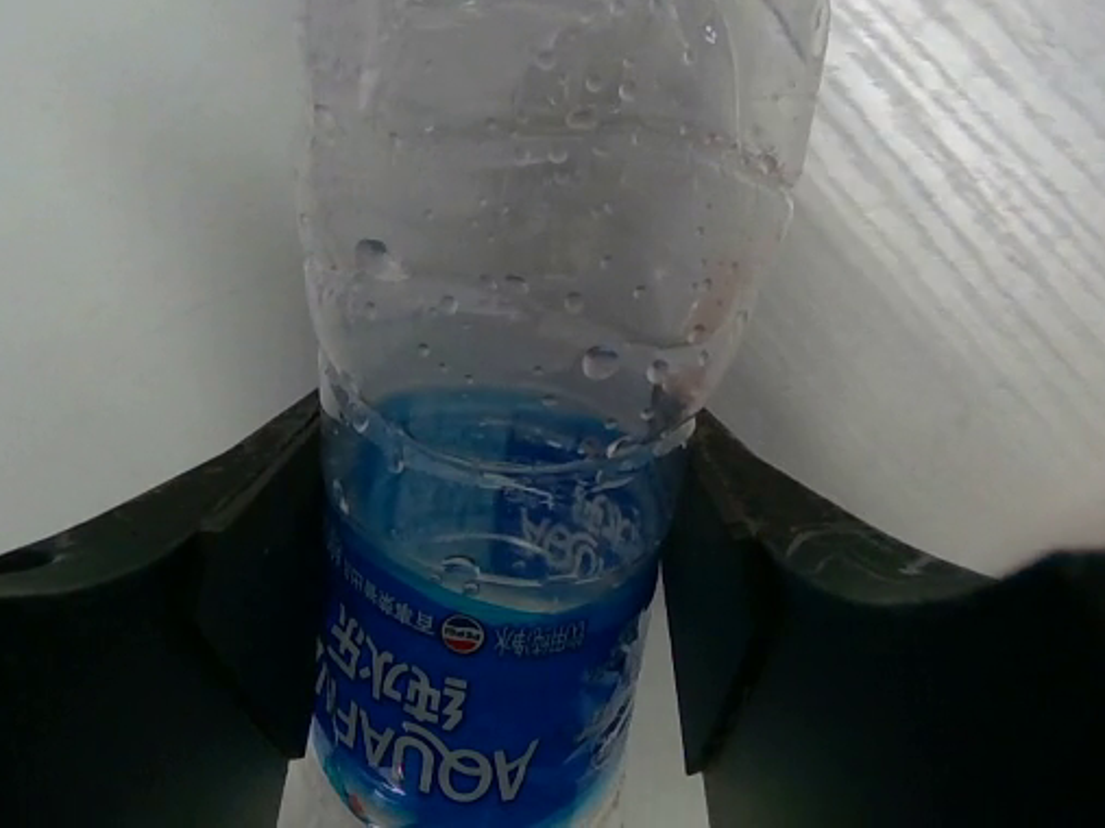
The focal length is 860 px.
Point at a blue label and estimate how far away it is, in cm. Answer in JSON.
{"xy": [469, 713], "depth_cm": 10.8}
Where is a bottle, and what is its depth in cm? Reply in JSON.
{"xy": [565, 99], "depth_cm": 11.5}
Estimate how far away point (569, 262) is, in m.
0.112
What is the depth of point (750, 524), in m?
0.086
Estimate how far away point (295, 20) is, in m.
0.156
